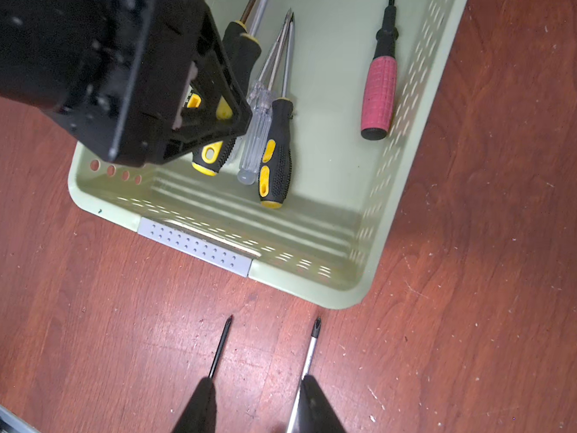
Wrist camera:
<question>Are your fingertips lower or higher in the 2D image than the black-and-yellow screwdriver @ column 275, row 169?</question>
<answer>lower</answer>
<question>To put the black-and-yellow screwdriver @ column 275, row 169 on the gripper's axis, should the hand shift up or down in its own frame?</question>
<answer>up</answer>
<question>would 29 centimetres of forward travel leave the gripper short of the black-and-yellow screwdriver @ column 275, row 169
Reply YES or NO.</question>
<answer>NO</answer>
